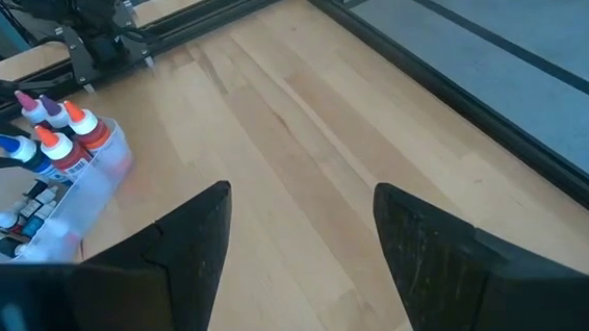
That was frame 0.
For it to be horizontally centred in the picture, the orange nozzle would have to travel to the right.
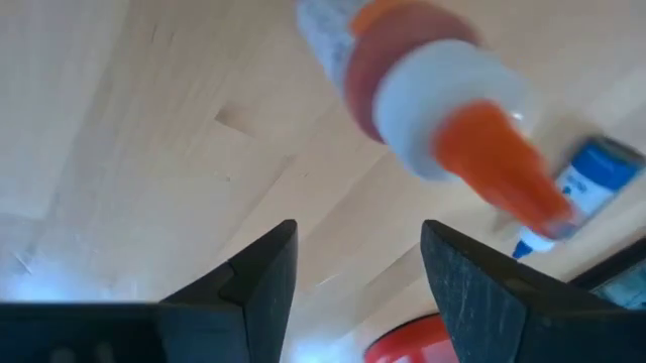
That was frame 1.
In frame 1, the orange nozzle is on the right.
